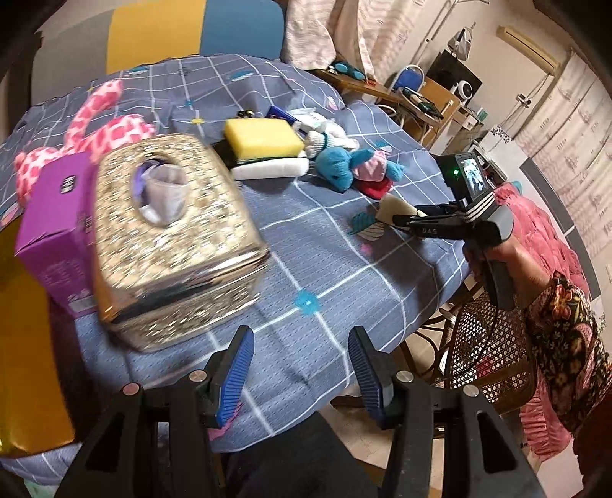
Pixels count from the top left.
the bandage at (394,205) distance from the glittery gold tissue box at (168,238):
328 mm.
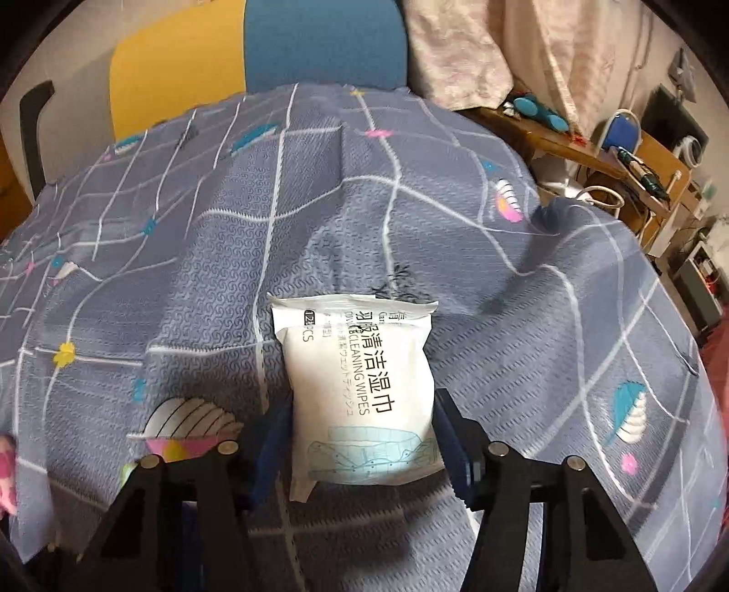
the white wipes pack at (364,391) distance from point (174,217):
272 mm.
